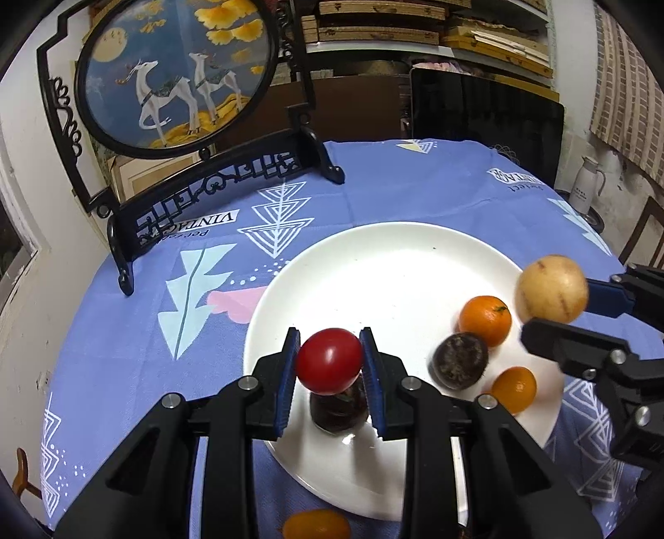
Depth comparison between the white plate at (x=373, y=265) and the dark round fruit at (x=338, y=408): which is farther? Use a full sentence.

Looking at the white plate at (x=373, y=265) and the dark round fruit at (x=338, y=408), the one further back is the white plate.

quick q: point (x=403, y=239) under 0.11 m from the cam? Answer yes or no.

No

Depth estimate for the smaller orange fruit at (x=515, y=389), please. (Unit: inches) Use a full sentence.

From where the picture was taken, the smaller orange fruit at (x=515, y=389) is about 4.8 in away.

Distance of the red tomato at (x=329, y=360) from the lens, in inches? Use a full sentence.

The estimated depth of the red tomato at (x=329, y=360) from the camera is 3.8 in.

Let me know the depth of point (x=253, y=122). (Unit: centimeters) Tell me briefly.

Measured from the camera, point (x=253, y=122) is 93.0 cm away.

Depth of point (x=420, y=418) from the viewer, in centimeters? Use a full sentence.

From the viewpoint of this photo, point (x=420, y=418) is 6.1 cm away.

